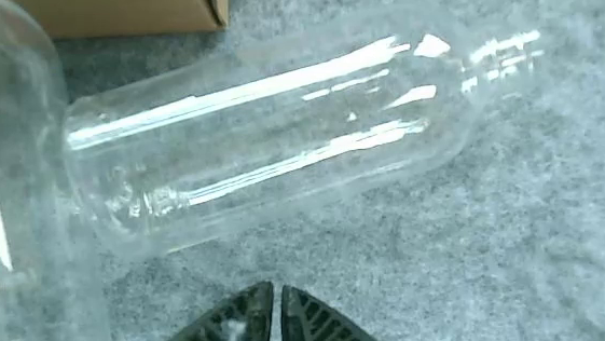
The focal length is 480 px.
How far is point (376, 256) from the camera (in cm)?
13.7
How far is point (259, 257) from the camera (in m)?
0.14
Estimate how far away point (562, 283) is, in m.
0.13
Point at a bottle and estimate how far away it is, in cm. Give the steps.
Location: (186, 157)
Opposite edges: (77, 190), (535, 47)
Apparent span = sqrt((535 - 77)^2 + (190 - 47)^2) = 480 px
True span ≈ 14.0 cm
Depth = focal length * true span / apparent span = 480 * 14.0 / 480 = 14.0 cm
